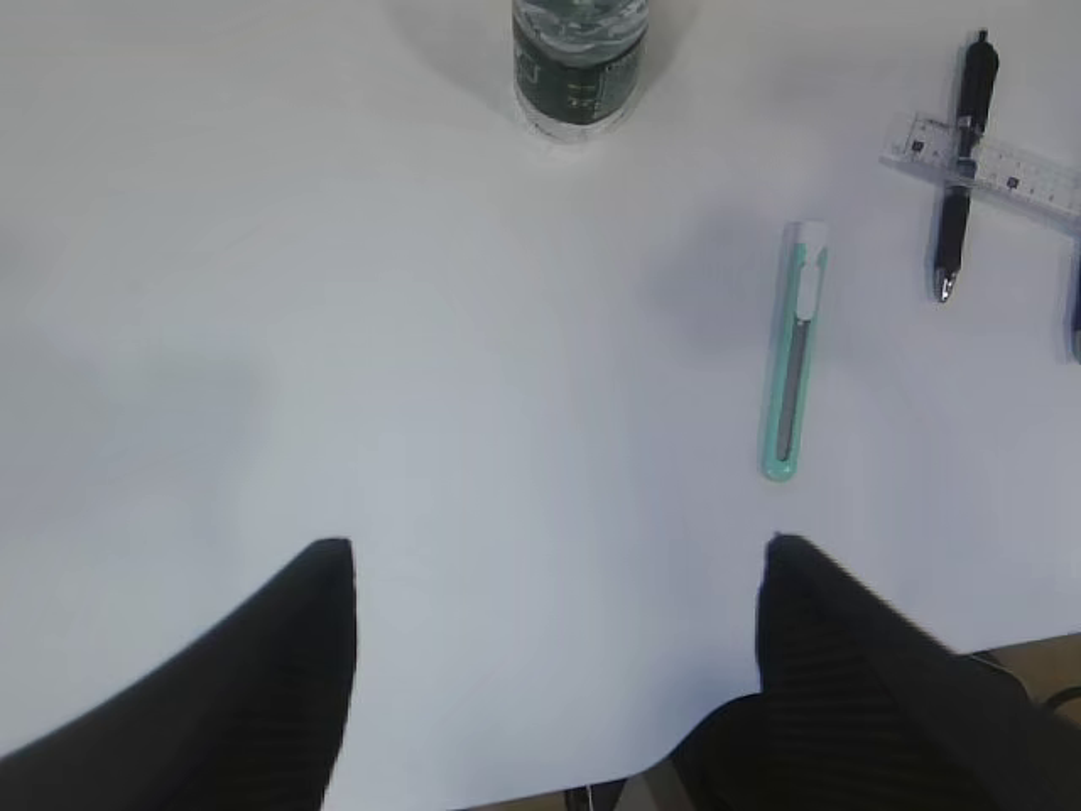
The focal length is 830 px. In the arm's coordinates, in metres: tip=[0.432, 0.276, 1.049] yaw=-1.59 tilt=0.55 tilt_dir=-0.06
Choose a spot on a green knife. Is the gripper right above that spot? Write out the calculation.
Green knife: pixel (794, 372)
Where the gripper would land: (533, 550)
Error right in the image ≈ 0.124 m
Error up in the image ≈ 0.085 m
Image right, in the arm's axes = (cos(yaw), sin(yaw)) = (cos(-1.59), sin(-1.59)) = (-0.019, -1.000)
Image up, in the arm's axes = (-sin(yaw), cos(yaw)) = (1.000, -0.019)
Move = error right * image right + error up * image up = 0.124 * (-0.019, -1.000) + 0.085 * (1.000, -0.019) = (0.083, -0.126) m
Goal = tip + move = (0.432, 0.276) + (0.083, -0.126) = (0.515, 0.150) m
Length of the move = sqrt(0.083^2 + (-0.126)^2) = 0.151 m
Lined up (within 0.02 m)? 0.151 >= 0.02, so no
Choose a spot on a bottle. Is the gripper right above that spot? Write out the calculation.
Bottle: pixel (580, 59)
Where the gripper would land: (533, 550)
Error right in the image ≈ 0.015 m
Error up in the image ≈ 0.201 m
Image right, in the arm's axes = (cos(yaw), sin(yaw)) = (cos(-1.59), sin(-1.59)) = (-0.019, -1.000)
Image up, in the arm's axes = (-sin(yaw), cos(yaw)) = (1.000, -0.019)
Move = error right * image right + error up * image up = 0.015 * (-0.019, -1.000) + 0.201 * (1.000, -0.019) = (0.201, -0.019) m
Goal = tip + move = (0.432, 0.276) + (0.201, -0.019) = (0.633, 0.257) m
Length of the move = sqrt(0.201^2 + (-0.019)^2) = 0.202 m
Lined up (within 0.02 m)? 0.202 >= 0.02, so no
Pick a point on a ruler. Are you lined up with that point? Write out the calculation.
Ruler: pixel (997, 164)
Where the gripper would land: (533, 550)
Error right in the image ≈ 0.233 m
Error up in the image ≈ 0.195 m
Image right, in the arm's axes = (cos(yaw), sin(yaw)) = (cos(-1.59), sin(-1.59)) = (-0.019, -1.000)
Image up, in the arm's axes = (-sin(yaw), cos(yaw)) = (1.000, -0.019)
Move = error right * image right + error up * image up = 0.233 * (-0.019, -1.000) + 0.195 * (1.000, -0.019) = (0.191, -0.237) m
Goal = tip + move = (0.432, 0.276) + (0.191, -0.237) = (0.623, 0.039) m
Length of the move = sqrt(0.191^2 + (-0.237)^2) = 0.304 m
Lined up (within 0.02 m)? 0.304 >= 0.02, so no
